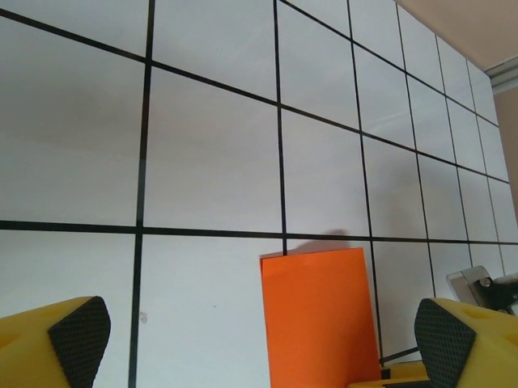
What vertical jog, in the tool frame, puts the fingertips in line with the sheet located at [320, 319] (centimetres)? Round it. down: 11 centimetres
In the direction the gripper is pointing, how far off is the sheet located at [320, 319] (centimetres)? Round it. 9 centimetres
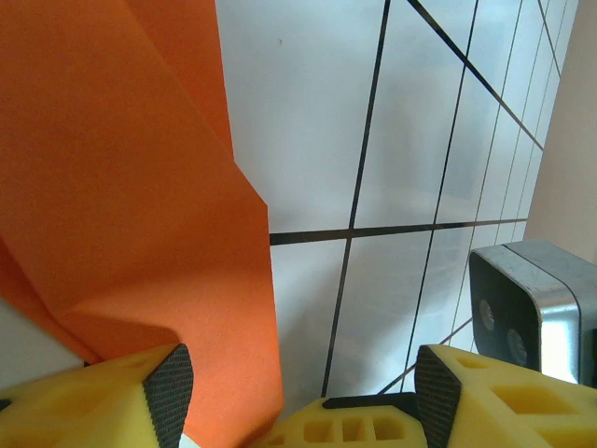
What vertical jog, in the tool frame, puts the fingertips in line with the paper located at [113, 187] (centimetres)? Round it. up: 5 centimetres
